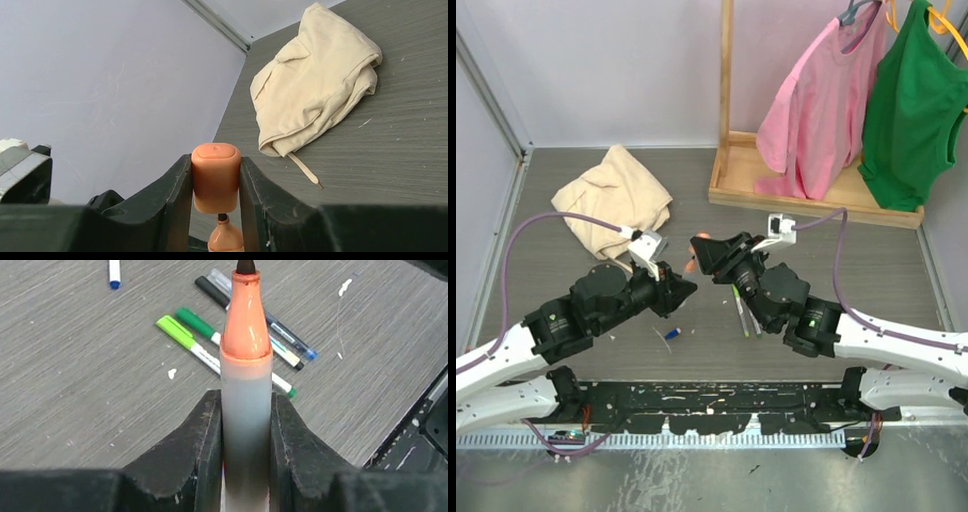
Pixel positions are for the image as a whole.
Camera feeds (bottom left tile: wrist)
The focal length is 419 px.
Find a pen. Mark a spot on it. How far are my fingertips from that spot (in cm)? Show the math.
Where the fingertips would meet: at (242, 402), depth ≈ 14.9 cm
Pen: at (246, 377), depth ≈ 10.9 cm
Forward = object depth - fingertip depth = 10.9 - 14.9 = -4.0 cm
Right of the fingertips ≈ 0.2 cm
Down from the fingertips ≈ -1.1 cm
Total distance = √(forward² + right² + down²) = √((-4.0)² + 0.2² + (-1.1)²) = 4.2 cm
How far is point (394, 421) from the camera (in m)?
0.449
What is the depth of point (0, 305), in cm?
36.5
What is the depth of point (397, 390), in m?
0.465
